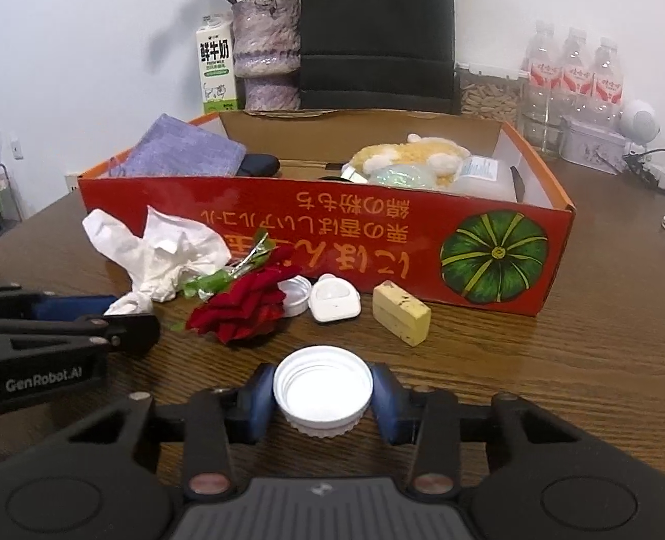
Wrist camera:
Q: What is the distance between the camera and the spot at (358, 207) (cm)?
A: 20 cm.
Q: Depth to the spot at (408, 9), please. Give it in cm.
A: 48 cm.
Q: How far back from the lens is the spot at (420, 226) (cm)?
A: 19 cm.
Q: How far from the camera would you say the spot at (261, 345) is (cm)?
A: 20 cm.
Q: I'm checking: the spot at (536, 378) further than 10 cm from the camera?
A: Yes.
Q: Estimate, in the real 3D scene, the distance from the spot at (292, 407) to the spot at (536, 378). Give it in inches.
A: 5 in.
